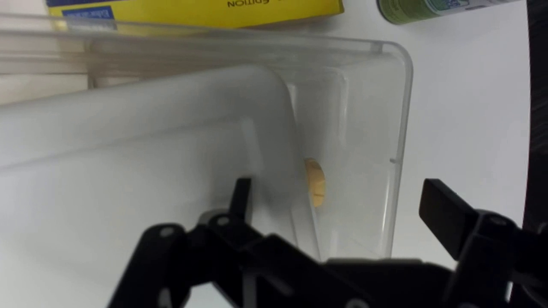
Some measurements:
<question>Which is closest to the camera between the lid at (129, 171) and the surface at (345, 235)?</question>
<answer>The lid at (129, 171) is the nearer one.</answer>
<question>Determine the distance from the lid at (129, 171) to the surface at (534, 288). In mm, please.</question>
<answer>Approximately 167 mm.</answer>
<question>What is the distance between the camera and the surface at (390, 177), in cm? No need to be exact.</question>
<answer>It's 19 cm away.</answer>
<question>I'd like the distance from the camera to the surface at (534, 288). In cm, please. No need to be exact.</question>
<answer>It's about 11 cm away.</answer>
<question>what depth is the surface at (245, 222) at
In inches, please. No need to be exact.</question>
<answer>About 5 in.</answer>
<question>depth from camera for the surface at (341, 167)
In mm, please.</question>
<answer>245 mm or so.</answer>
